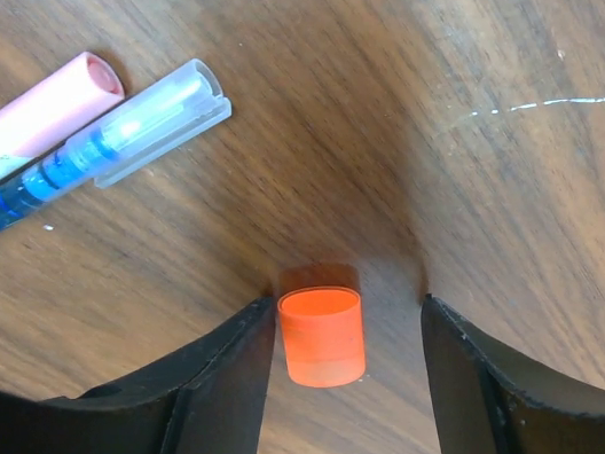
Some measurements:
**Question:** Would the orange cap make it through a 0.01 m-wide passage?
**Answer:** no

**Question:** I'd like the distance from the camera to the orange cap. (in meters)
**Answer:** about 0.137 m

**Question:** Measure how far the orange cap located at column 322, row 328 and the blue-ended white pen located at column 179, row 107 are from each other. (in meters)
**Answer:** about 0.073 m

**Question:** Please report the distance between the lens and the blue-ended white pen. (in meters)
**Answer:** about 0.105 m

